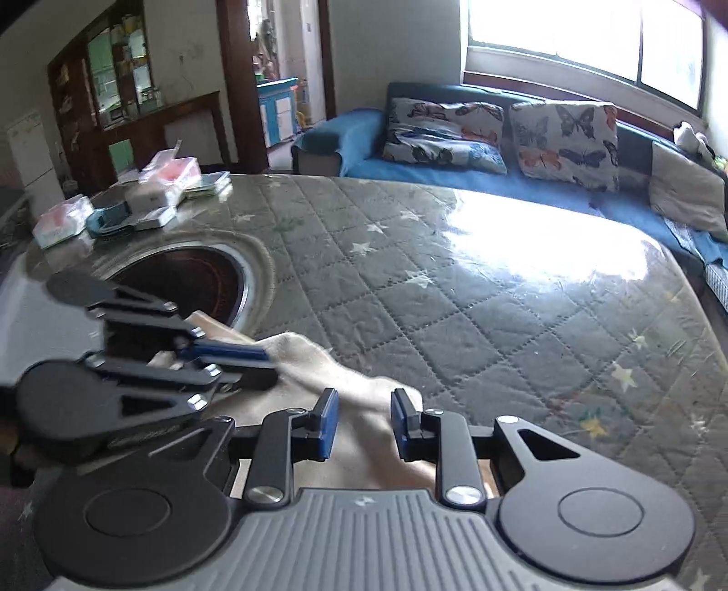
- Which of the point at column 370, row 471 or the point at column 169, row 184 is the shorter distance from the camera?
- The point at column 370, row 471
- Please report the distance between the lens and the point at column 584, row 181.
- Approximately 51.2 in
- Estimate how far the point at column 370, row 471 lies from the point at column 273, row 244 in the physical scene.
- Approximately 10.8 in
